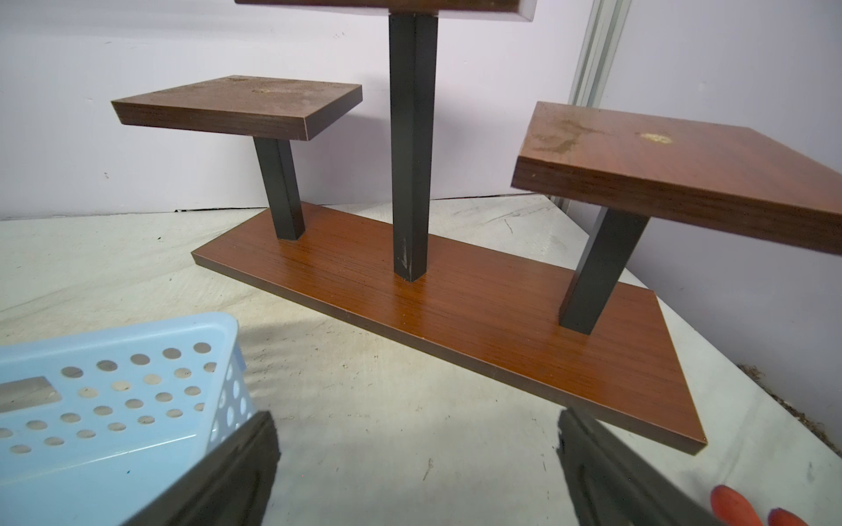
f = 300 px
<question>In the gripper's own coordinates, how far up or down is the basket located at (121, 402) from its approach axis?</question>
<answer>Move 6.0 cm down.</answer>
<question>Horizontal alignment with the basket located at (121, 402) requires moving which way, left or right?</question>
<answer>Going by the photo, left.</answer>
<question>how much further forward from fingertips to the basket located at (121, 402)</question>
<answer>About 5.5 cm, forward only.</answer>
